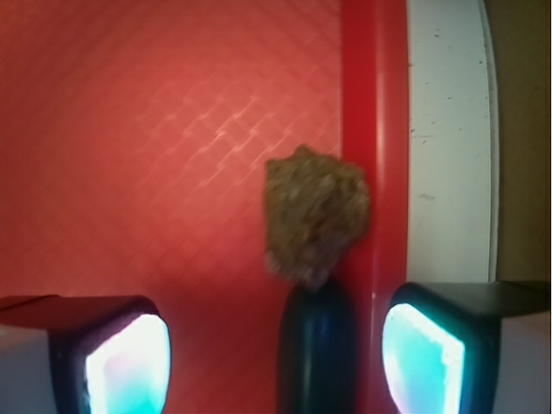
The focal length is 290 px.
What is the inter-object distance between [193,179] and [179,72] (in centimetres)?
4.0

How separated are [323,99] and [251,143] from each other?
0.031 meters

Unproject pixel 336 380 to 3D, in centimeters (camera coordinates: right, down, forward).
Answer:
(2.2, 5.0, 8.2)

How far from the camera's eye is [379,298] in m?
0.086

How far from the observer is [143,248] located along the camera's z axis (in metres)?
0.106

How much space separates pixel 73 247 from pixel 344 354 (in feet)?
0.340

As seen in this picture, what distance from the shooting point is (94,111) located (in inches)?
4.06

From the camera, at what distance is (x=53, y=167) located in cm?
10.4

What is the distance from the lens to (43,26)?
100mm

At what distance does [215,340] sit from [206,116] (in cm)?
8.5

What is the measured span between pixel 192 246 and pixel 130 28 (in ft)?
0.279

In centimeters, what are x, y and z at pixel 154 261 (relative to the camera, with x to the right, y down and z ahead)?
(-4.1, 1.9, 10.7)

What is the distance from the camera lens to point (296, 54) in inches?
4.07

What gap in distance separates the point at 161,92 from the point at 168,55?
1.4 cm

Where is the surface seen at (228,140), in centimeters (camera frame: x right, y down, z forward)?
(-1.2, -2.6, 10.5)

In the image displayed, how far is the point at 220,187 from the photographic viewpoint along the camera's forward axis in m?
0.106

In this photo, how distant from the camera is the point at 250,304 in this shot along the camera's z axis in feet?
0.355

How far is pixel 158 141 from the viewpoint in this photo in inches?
4.11
